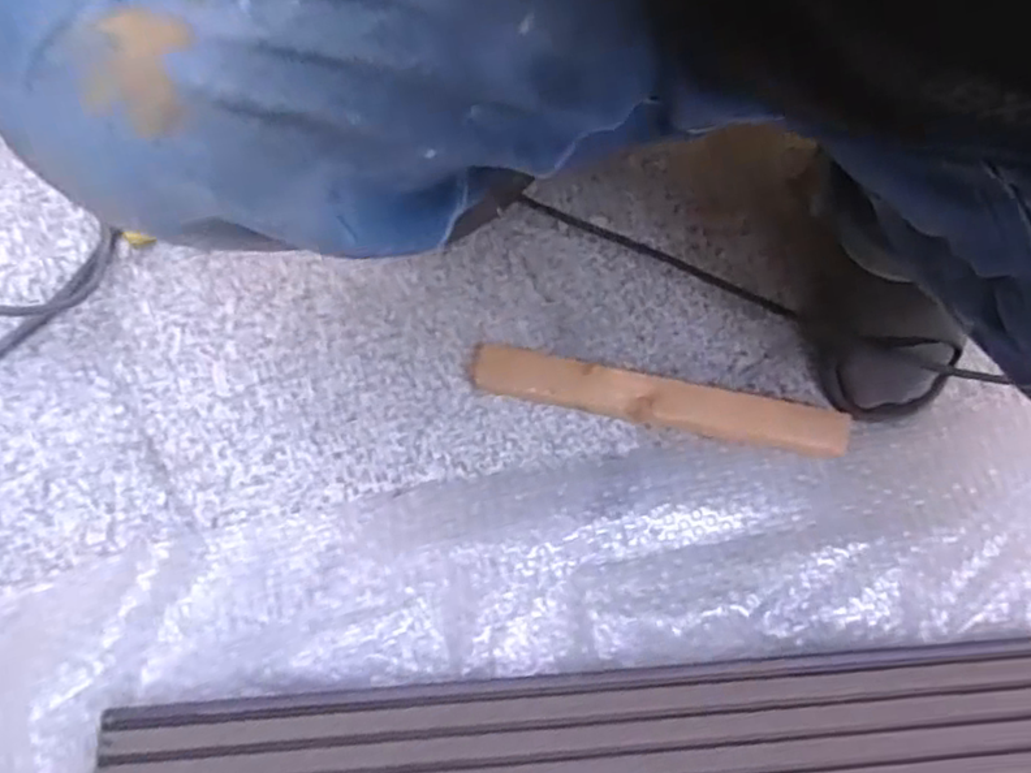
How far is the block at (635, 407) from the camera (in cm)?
61.4
